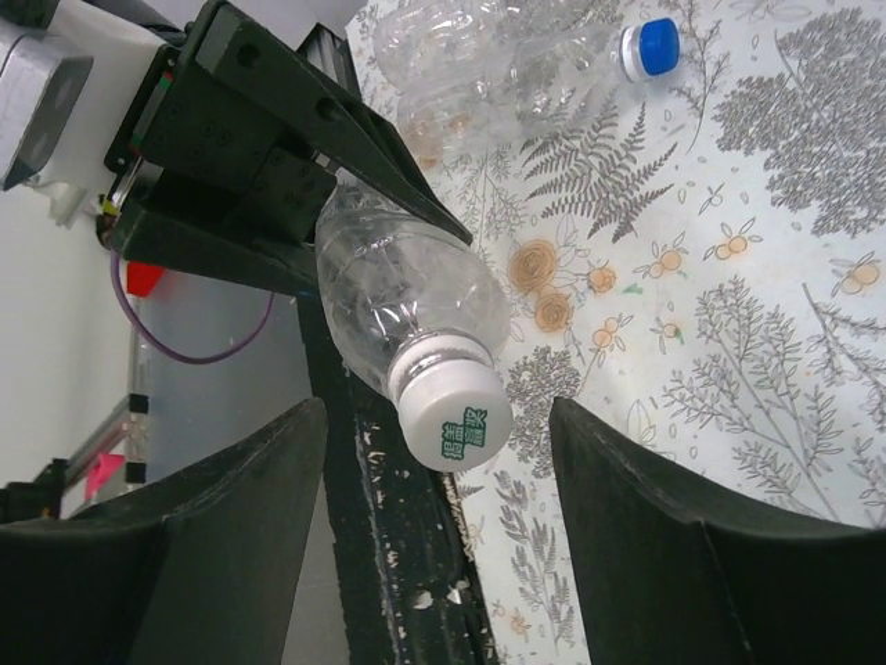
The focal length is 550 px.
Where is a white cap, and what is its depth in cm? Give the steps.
Position in the image: (453, 408)
Edges: (429, 338), (472, 467)
Size in the image = √((472 − 429)² + (467 − 338)²) = 136 px
Physical size ≈ 3.7 cm
Depth = focal length × physical size ÷ size in the image = 550 × 3.7 ÷ 136 = 15.0 cm
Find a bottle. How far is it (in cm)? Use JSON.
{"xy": [417, 308], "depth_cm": 16.5}
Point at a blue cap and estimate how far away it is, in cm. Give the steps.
Position in the image: (659, 38)
Edges: (638, 47), (679, 47)
Size in the image = 679 − 638 = 41 px
Physical size ≈ 2.5 cm
Depth = focal length × physical size ÷ size in the image = 550 × 2.5 ÷ 41 = 33.5 cm
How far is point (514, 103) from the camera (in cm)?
43.4
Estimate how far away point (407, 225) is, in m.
0.193
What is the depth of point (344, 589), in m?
0.438
